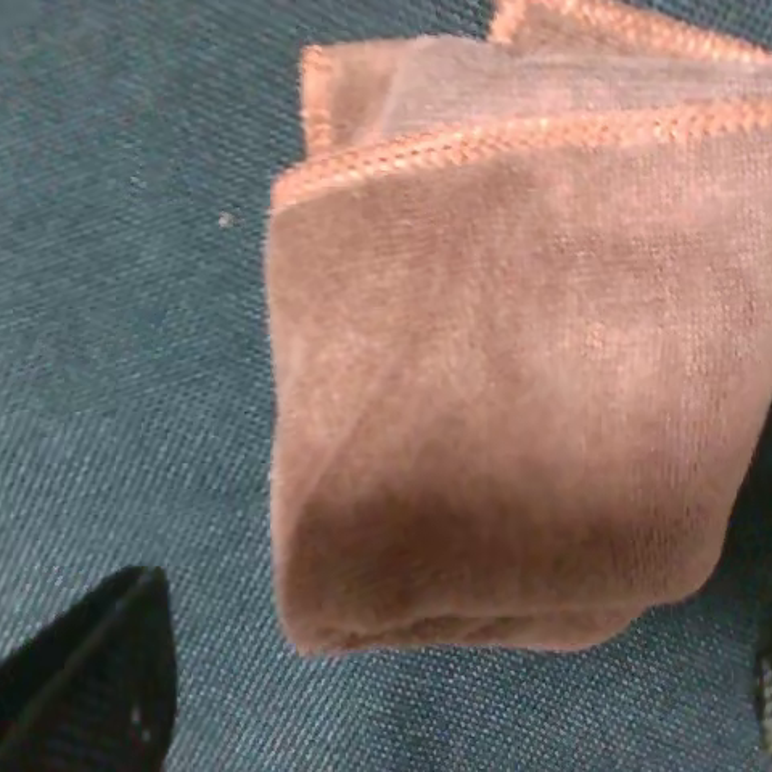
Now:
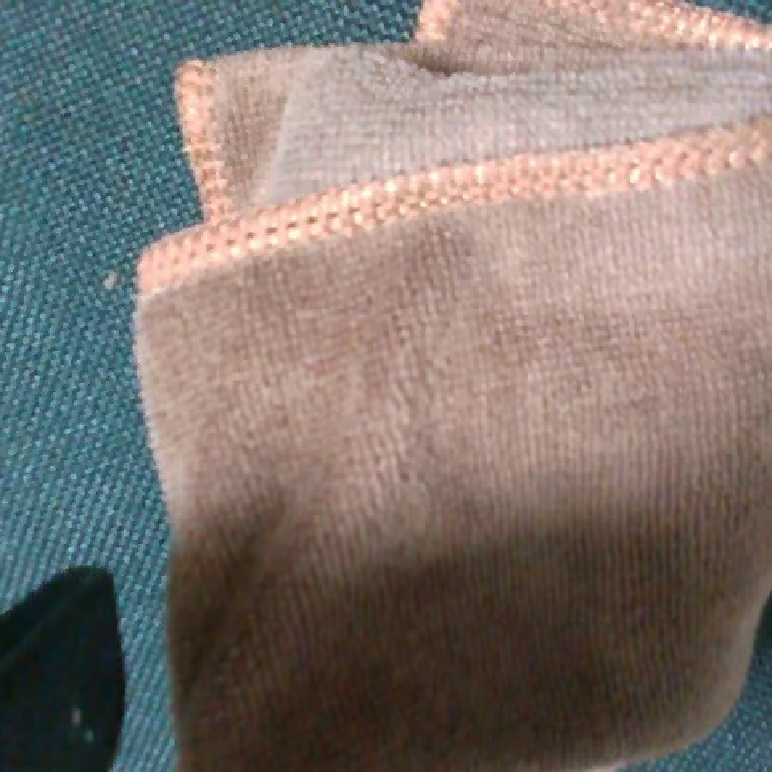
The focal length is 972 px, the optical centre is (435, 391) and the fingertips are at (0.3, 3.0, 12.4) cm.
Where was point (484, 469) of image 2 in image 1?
[529, 348]
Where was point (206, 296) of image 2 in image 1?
[329, 206]
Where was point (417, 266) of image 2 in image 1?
[491, 190]
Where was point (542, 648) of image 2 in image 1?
[563, 500]
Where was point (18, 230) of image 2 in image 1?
[155, 175]
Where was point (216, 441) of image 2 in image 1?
[329, 313]
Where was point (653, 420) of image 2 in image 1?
[660, 317]
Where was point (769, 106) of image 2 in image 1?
[756, 90]
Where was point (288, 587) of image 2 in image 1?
[379, 423]
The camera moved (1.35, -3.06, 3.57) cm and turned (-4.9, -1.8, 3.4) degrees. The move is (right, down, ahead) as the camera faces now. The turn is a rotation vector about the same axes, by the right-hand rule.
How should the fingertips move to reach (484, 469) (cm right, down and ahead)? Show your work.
Same point in image 1: (529, 348)
Lens distortion: small
Without the rotation = (529, 348) rotated by (4.9, 1.8, -3.4) degrees = (556, 257)
Disparity in y = 257 - 469 = -212 px
Pixels from centre = 257 - 391 = -134 px
Depth = (focal length * move down - pixels from centre * move ahead) / disparity = (972 * (-3.06) - (-134) * 3.57) / (-212) = (-2974.32 - (-478.38)) / (-212) = -2495.94 / (-212) = 11.8 cm
Right of the camera = (x - centre x) * depth / focal length = (484 - 435) * 11.8 / 972 = 0.6 cm
Down from the camera = (y - centre y) * depth / focal length = (469 - 391) * 11.8 / 972 = 0.9 cm
Offset = (right, down, depth) - fingertips = (0.6, 0.9, 11.8) - (0.3, 3.0, 12.4) = (0.3, -2.1, -0.6) cm
Is that point where the fingertips would close? no
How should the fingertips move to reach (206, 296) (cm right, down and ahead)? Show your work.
Same point in image 1: (329, 206)
Lens distortion: small
Without the rotation = (329, 206) rotated by (4.9, 1.8, -3.4) degrees = (345, 125)
Disparity in y = 125 - 296 = -171 px
Pixels from centre = 125 - 391 = -266 px
Depth = (focal length * move down - pixels from centre * move ahead) / disparity = (972 * (-3.06) - (-266) * 3.57) / (-171) = (-2974.32 - (-949.62)) / (-171) = -2024.7 / (-171) = 11.8 cm
Right of the camera = (x - centre x) * depth / focal length = (206 - 435) * 11.8 / 972 = -2.8 cm
Down from the camera = (y - centre y) * depth / focal length = (296 - 391) * 11.8 / 972 = -1.2 cm
Offset = (right, down, depth) - fingertips = (-2.8, -1.2, 11.8) - (0.3, 3.0, 12.4) = (-3.1, -4.2, -0.6) cm
Is that point where the fingertips would close? no
